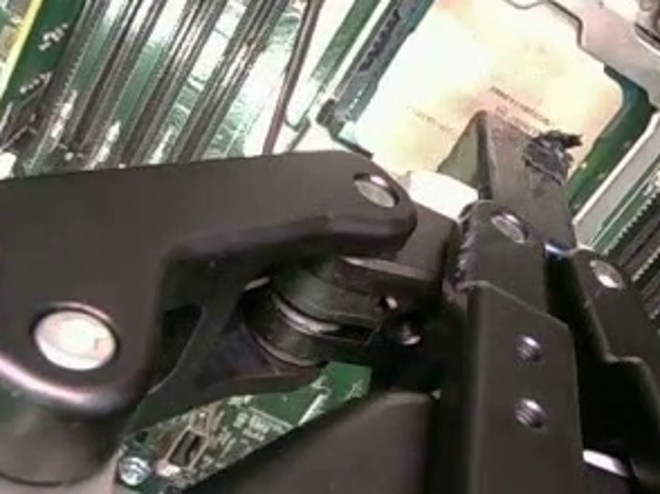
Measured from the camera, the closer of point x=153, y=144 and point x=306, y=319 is point x=306, y=319.
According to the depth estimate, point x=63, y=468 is 71 mm from the camera.
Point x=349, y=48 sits 173 mm from the camera.
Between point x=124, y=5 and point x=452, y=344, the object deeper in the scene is point x=124, y=5.
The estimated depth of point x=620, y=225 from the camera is 190 mm.
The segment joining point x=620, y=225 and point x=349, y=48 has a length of 71 mm.
